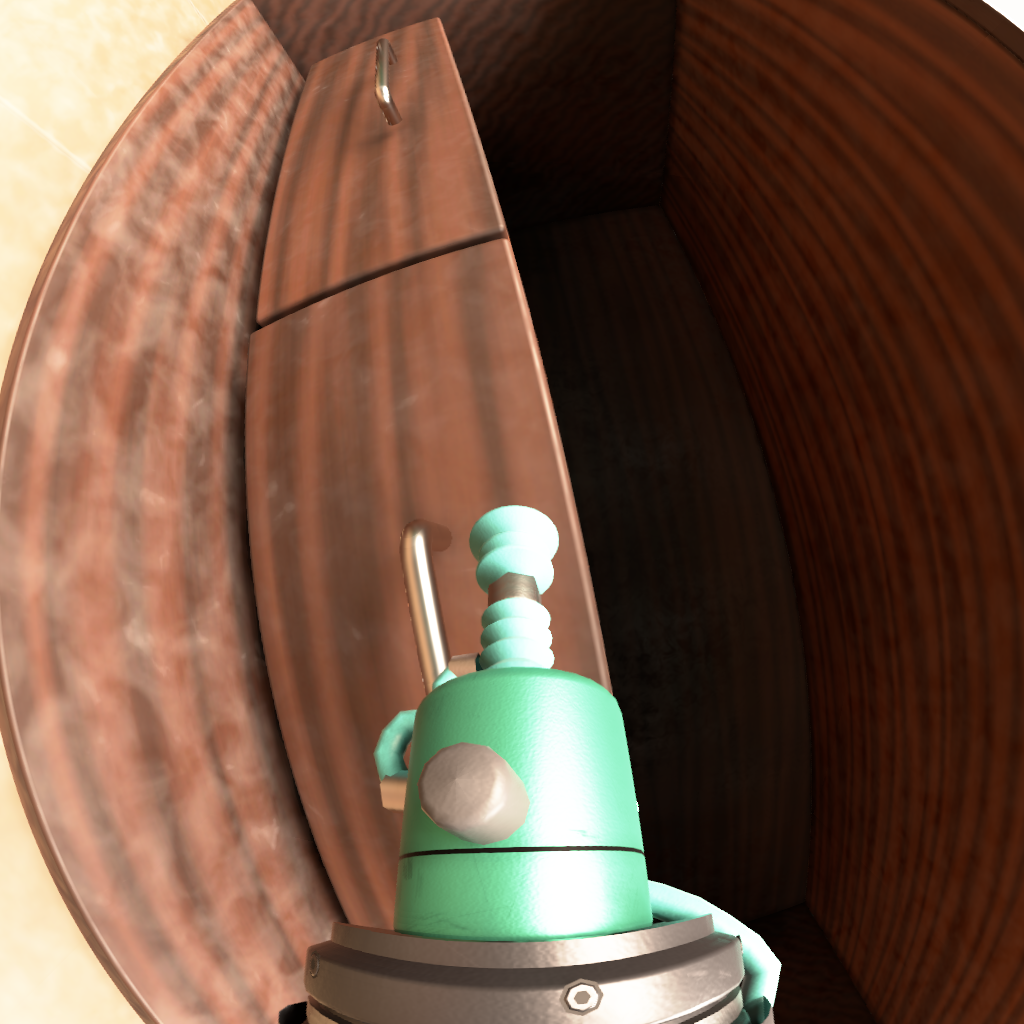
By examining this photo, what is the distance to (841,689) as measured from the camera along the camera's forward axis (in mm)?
664

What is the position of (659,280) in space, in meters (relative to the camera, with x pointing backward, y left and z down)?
(-1.005, -0.382, -0.599)

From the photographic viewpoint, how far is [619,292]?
1.018 m

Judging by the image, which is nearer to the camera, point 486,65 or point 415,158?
point 415,158

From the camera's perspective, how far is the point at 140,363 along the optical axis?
0.240 meters

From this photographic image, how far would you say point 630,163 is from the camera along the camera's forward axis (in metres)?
0.875

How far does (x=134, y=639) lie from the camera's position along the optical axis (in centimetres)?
20.5

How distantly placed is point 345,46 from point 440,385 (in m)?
0.828

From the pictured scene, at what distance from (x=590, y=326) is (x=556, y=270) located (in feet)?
0.661

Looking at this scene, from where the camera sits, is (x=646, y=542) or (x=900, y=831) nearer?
(x=900, y=831)

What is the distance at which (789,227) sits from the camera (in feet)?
1.716

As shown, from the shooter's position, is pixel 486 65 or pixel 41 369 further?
pixel 486 65

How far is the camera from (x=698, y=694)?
86.4 cm

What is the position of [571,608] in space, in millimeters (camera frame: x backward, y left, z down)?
(-248, -34, 55)

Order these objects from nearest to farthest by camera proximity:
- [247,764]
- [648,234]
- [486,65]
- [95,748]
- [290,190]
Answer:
[95,748], [247,764], [290,190], [486,65], [648,234]

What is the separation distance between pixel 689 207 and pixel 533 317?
0.502 meters

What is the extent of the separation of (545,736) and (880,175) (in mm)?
644

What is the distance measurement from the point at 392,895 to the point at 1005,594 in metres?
0.654

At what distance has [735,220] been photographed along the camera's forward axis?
0.684 m

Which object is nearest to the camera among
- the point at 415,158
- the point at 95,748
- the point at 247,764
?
the point at 95,748

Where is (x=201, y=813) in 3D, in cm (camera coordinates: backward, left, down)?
(-20.5, 21.4, 20.8)

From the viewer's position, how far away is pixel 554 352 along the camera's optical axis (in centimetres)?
102.5

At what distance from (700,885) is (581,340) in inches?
55.81
